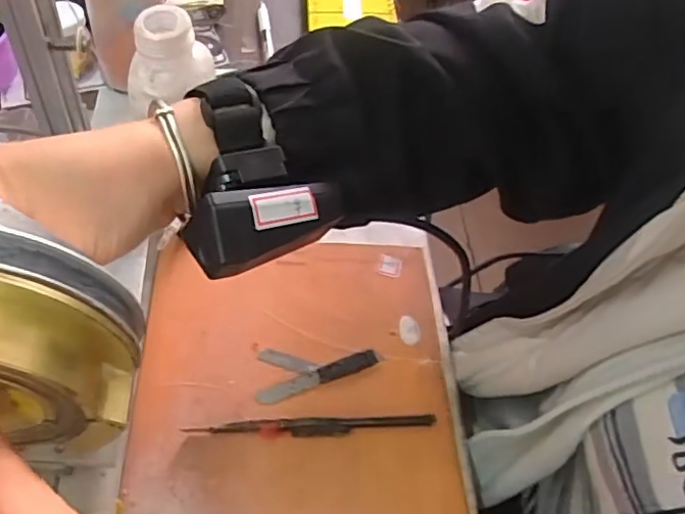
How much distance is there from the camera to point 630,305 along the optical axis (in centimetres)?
28.0

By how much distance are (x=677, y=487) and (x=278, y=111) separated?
0.664 ft

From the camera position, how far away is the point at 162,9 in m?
0.38

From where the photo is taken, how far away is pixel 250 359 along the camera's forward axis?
0.39 metres

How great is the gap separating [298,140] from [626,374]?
16.0 centimetres

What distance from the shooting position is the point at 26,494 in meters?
0.18

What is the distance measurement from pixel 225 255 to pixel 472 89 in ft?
0.47

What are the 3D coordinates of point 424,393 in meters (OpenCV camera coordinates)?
(0.043, 0.078, 0.394)

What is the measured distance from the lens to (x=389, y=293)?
0.43 metres

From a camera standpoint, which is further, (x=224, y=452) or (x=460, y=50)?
(x=224, y=452)

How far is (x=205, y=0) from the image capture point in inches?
23.04

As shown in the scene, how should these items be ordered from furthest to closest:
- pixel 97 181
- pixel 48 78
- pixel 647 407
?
1. pixel 48 78
2. pixel 647 407
3. pixel 97 181

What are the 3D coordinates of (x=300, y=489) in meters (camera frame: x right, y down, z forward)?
(-0.028, 0.126, 0.356)

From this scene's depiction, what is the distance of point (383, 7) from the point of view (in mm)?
584

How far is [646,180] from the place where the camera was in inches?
11.51

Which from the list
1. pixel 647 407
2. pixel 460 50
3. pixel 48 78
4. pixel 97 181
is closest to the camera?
pixel 97 181

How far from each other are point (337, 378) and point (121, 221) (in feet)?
0.64

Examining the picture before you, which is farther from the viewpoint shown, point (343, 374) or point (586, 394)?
point (343, 374)

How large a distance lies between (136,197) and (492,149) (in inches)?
6.88

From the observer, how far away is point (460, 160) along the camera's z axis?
31.5cm

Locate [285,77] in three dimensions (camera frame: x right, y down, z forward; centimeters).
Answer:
(-2.8, -8.6, 28.1)

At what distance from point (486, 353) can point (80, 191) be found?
26.2 centimetres

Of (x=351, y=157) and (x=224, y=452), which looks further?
(x=224, y=452)
